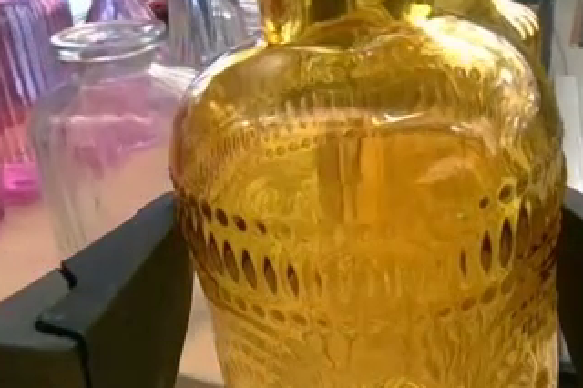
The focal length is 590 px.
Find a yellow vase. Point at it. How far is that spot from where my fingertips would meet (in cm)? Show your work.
Where the fingertips would meet: at (365, 216), depth ≈ 10.9 cm
Yellow vase: at (367, 161), depth ≈ 7.2 cm
Forward = object depth - fingertip depth = 7.2 - 10.9 = -3.7 cm
Right of the fingertips ≈ -0.3 cm
Down from the fingertips ≈ -1.3 cm
Straight-line distance = sqrt(forward^2 + right^2 + down^2) = sqrt((-3.7)^2 + (-0.3)^2 + (-1.3)^2) = 3.9 cm
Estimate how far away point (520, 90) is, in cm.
8.0
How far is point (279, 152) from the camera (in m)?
0.074
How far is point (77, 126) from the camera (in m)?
0.176
